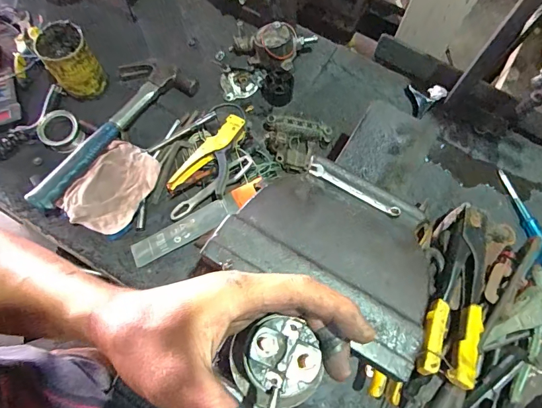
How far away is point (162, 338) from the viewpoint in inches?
8.76

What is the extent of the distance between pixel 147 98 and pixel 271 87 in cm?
21.9

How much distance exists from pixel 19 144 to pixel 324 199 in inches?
21.83

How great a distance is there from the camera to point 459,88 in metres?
0.684

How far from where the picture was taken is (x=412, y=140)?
533mm

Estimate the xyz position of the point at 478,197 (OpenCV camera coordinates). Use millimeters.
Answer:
(360, -12, 686)

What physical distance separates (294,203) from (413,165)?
0.722 feet

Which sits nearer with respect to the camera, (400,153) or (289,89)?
(400,153)

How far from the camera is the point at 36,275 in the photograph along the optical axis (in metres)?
0.300

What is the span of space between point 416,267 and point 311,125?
1.206ft

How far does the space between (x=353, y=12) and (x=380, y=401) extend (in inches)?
34.50

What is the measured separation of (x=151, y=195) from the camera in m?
0.636

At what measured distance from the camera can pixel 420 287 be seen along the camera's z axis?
354 mm

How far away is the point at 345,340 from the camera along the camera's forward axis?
0.243 meters

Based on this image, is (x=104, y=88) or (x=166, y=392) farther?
(x=104, y=88)

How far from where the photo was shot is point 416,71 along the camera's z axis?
741mm

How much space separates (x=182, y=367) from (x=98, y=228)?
18.18 inches

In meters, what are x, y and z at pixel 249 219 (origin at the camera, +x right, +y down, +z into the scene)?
(-0.020, 0.014, 0.364)

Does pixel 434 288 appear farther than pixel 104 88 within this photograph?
No

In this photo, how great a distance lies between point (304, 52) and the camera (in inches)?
29.83

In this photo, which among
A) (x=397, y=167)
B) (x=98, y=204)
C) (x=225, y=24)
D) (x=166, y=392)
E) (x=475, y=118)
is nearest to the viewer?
(x=166, y=392)

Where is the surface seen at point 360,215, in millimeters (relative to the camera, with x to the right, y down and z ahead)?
(93, 12, 409)

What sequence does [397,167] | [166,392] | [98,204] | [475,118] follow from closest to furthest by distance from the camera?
[166,392] → [397,167] → [98,204] → [475,118]
